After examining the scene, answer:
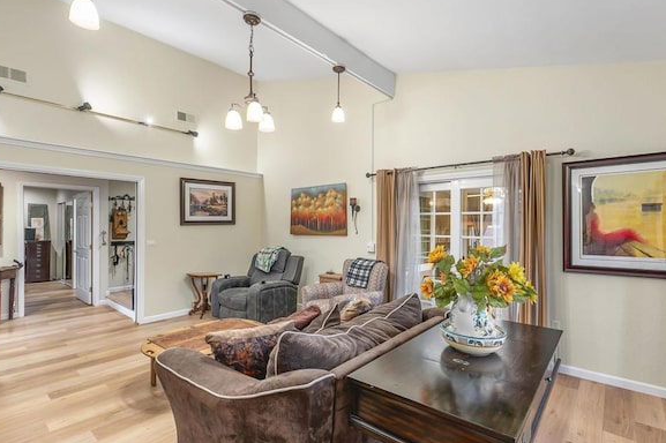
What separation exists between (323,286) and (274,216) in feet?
7.00

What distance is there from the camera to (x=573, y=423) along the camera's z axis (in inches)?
98.4

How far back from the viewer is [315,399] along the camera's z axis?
1375 millimetres

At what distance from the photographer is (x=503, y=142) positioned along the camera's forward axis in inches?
147

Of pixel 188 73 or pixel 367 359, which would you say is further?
pixel 188 73

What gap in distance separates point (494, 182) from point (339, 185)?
87.3 inches

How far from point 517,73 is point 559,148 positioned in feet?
3.00

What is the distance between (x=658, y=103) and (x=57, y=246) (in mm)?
11019

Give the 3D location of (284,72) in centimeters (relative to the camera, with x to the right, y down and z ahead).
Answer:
(-75, -232, 551)

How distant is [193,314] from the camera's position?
5.45m

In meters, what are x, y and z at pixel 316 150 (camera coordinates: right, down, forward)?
(-0.25, -1.12, 5.56)

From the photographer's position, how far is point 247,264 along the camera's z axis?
6.32 meters

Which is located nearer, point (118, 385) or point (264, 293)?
point (118, 385)

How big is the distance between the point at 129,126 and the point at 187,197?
124cm

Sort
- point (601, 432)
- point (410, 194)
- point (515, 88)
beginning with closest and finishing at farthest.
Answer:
1. point (601, 432)
2. point (515, 88)
3. point (410, 194)

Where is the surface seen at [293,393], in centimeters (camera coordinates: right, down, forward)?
(-15, 68, 137)

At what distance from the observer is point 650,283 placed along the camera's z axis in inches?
116

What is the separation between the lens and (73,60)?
4.44 metres

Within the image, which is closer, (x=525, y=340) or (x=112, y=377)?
(x=525, y=340)

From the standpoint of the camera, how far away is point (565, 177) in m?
3.33

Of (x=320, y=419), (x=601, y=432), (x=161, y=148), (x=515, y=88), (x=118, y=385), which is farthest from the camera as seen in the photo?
(x=161, y=148)

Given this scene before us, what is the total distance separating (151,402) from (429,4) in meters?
3.76

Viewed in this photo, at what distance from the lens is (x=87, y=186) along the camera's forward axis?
6038 mm
